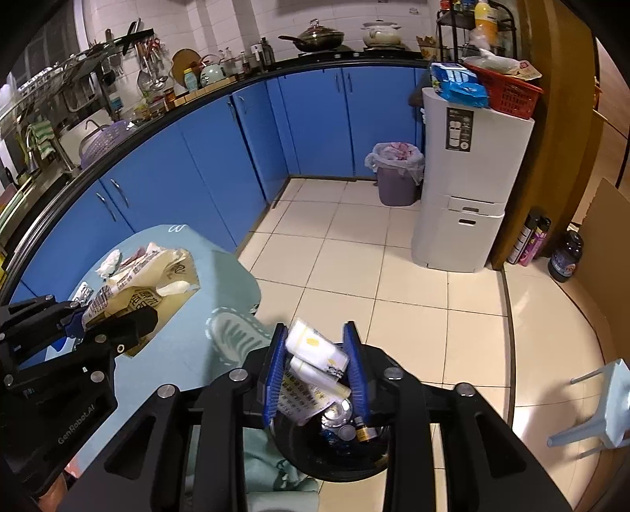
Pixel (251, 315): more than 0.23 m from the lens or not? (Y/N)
Y
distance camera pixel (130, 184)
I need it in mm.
Approximately 563 mm
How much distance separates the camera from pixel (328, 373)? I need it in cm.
Approximately 9.8 cm
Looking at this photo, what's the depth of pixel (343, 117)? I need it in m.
Approximately 1.157 m
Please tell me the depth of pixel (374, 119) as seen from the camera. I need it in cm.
Approximately 110.7 cm
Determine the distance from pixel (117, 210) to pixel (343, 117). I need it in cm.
Approximately 118.1 cm
